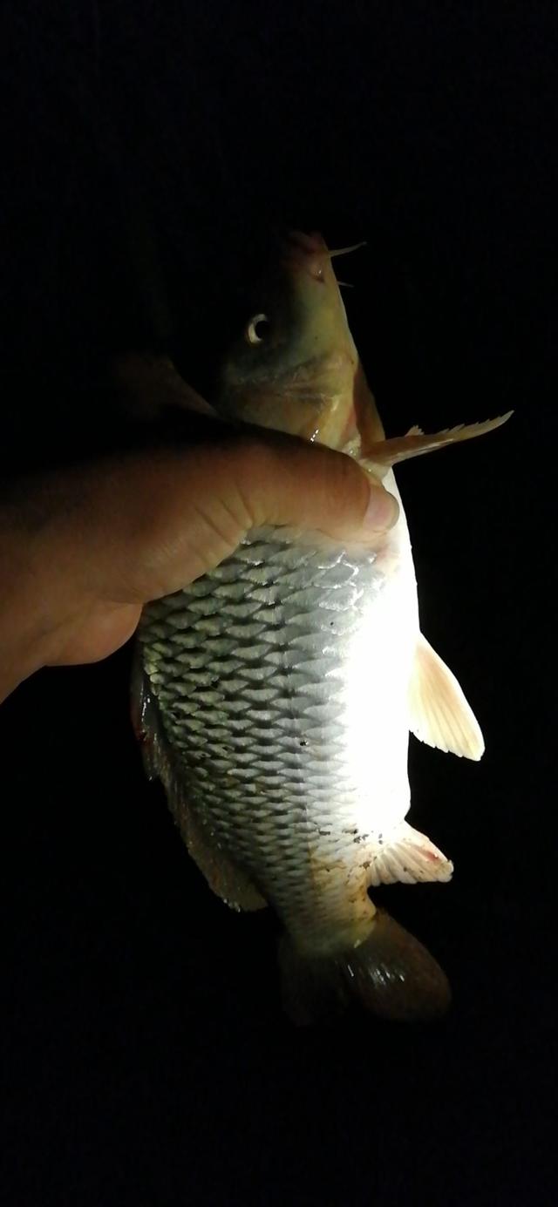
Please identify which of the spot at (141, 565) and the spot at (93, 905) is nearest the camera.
the spot at (141, 565)
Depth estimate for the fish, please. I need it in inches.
18.4 inches
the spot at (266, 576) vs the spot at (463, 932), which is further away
the spot at (463, 932)
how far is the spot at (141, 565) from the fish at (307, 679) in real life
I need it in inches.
3.4 inches
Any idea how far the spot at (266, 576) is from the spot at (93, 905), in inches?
12.3 inches
